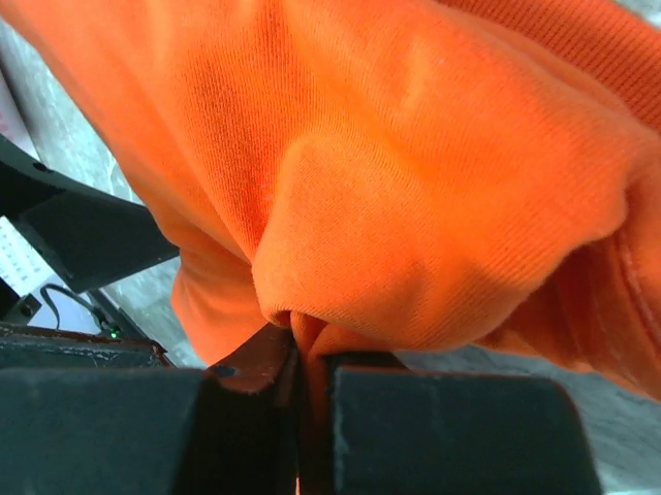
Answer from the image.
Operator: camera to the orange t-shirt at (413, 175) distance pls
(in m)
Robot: 0.078
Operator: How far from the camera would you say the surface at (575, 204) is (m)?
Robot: 0.062
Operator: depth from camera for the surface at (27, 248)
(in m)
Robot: 0.416
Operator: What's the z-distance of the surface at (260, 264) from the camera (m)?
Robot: 0.097
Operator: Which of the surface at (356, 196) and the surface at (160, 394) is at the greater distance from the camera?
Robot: surface at (356, 196)
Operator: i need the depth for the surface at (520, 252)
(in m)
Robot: 0.066
